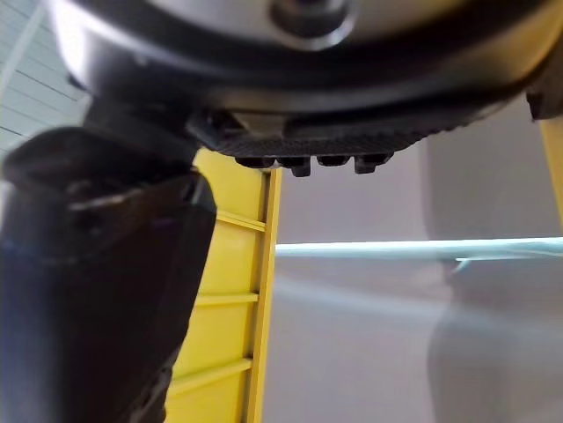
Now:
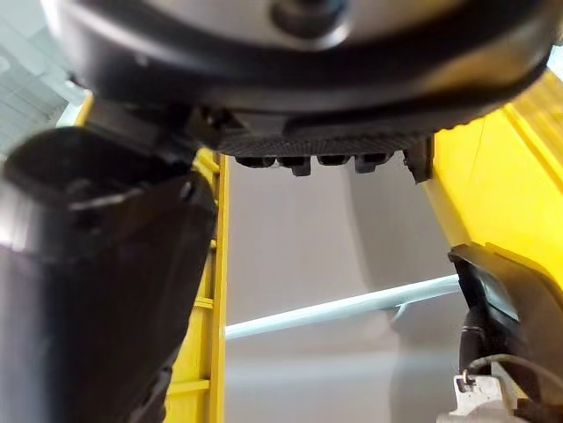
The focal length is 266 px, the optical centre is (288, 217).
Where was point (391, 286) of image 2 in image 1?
[457, 237]
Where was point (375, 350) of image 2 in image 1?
[421, 297]
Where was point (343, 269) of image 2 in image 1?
[403, 210]
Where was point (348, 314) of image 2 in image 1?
[400, 257]
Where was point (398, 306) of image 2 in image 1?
[460, 260]
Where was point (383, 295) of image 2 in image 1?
[446, 245]
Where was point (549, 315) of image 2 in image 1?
out of view
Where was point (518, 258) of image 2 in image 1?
out of view
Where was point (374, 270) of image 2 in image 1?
[441, 217]
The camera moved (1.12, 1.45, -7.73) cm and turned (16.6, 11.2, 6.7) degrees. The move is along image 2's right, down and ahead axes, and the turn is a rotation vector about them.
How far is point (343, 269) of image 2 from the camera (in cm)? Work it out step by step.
In image 1: (403, 210)
Lens distortion: small
Without the rotation = (403, 210) rotated by (-16.6, -11.2, -6.7) degrees = (350, 277)
Parallax in y = 277 - 269 = 8 px, too small to triangulate
Depth by eye ≈ 105.1 cm
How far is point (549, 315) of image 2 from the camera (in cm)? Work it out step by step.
In image 1: out of view, so can't triangulate
Depth by eye ≈ 19.2 cm
